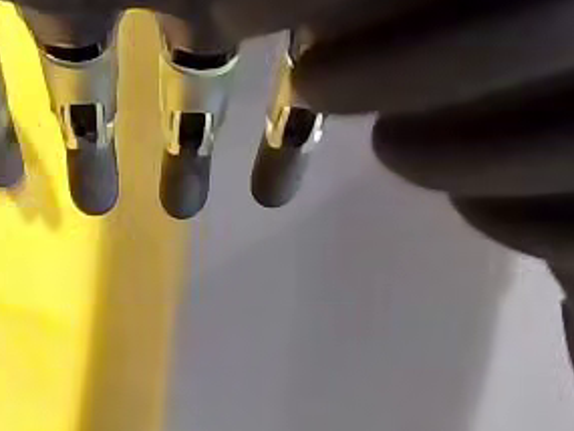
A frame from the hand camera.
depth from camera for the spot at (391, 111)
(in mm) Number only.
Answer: 75
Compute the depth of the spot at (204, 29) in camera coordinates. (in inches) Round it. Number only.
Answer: 4
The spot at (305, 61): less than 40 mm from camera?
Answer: No
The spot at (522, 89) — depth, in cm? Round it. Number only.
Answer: 7
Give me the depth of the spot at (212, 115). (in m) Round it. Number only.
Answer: 0.14
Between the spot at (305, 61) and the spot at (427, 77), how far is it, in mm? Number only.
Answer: 16
